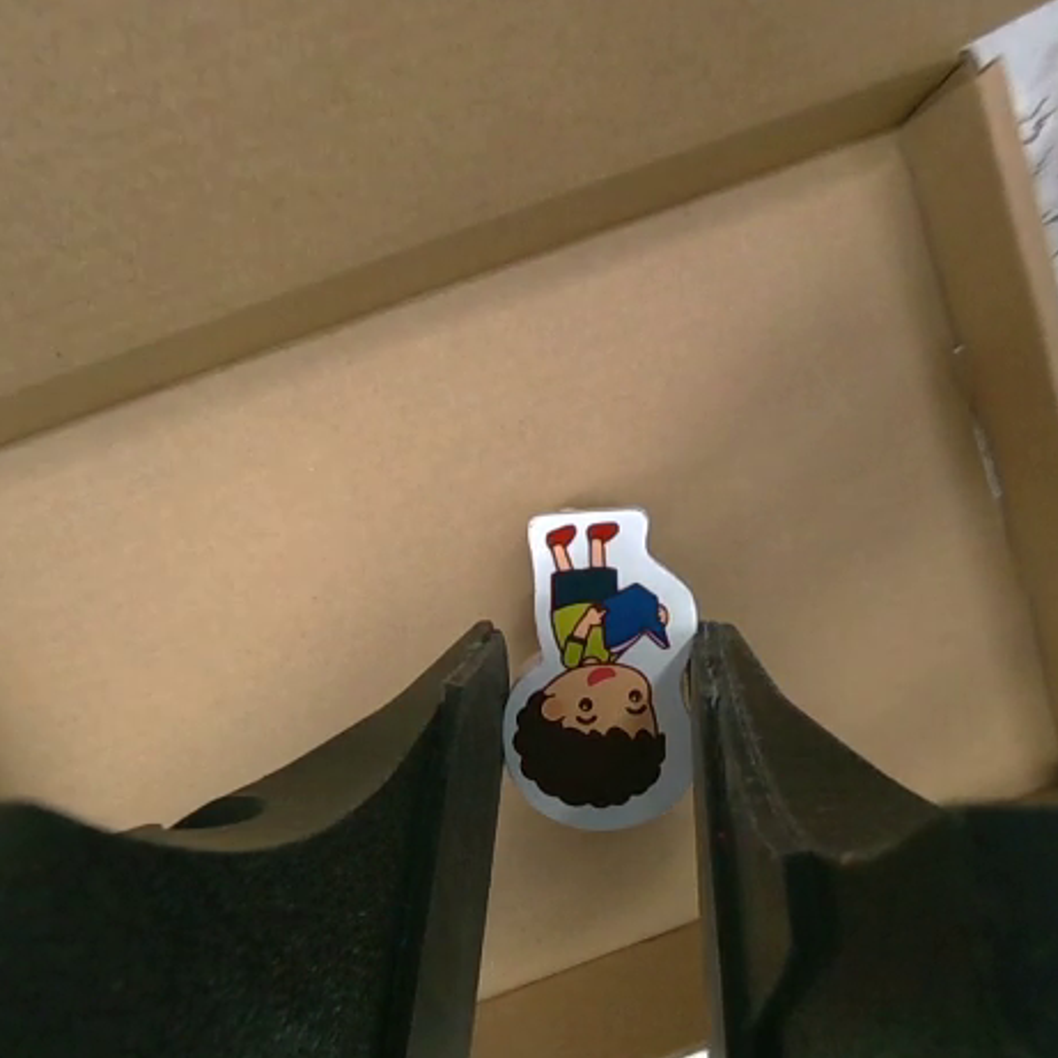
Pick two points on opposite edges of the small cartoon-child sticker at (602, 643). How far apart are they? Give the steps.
Real span ≈ 4.8 cm
Edges: (594, 829), (608, 511)
Span in the image = √((608 − 594)² + (829 − 511)²) = 318 px
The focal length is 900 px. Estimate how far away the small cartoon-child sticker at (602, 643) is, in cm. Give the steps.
Depth = focal length × real span ÷ span in the image = 900 × 4.8 ÷ 318 = 13.6 cm
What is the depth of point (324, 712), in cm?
17.1
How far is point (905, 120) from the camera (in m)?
0.164
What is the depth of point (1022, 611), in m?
0.177
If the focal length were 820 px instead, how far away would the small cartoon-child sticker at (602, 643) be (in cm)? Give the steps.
Depth = focal length × real span ÷ span in the image = 820 × 4.8 ÷ 318 = 12.4 cm
